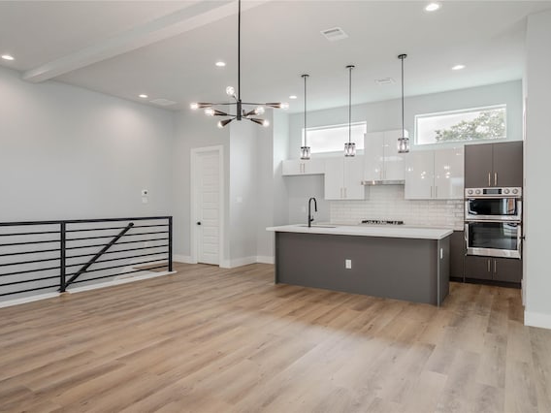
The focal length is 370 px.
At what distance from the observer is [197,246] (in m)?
7.84

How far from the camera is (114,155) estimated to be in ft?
22.4

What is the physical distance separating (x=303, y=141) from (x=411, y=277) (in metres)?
4.28

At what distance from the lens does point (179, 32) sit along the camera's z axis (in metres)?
3.87

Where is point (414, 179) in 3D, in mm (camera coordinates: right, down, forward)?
(2379, -457, 6349)

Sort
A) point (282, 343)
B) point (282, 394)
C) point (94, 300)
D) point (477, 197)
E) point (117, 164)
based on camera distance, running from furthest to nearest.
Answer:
point (117, 164) → point (477, 197) → point (94, 300) → point (282, 343) → point (282, 394)

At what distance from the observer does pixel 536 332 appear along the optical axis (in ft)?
12.0

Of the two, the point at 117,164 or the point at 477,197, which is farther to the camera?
the point at 117,164

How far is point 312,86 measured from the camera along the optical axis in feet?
20.3

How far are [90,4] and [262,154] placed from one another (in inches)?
184

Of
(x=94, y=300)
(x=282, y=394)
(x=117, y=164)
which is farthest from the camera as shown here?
(x=117, y=164)

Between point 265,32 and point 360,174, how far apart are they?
11.5 ft

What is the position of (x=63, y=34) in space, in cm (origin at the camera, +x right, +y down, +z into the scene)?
(-244, -198, 426)

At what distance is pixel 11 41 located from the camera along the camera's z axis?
4432 mm

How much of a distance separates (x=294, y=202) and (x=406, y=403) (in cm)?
596

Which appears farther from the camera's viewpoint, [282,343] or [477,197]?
[477,197]

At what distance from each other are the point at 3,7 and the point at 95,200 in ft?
11.4

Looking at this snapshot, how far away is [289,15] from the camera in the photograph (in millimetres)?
3829

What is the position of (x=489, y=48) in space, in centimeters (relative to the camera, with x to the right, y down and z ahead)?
(269, -198, 468)

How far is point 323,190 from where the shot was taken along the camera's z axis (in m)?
7.75

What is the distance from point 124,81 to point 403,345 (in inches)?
217

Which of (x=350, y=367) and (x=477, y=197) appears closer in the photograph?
(x=350, y=367)

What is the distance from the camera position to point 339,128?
7671 millimetres
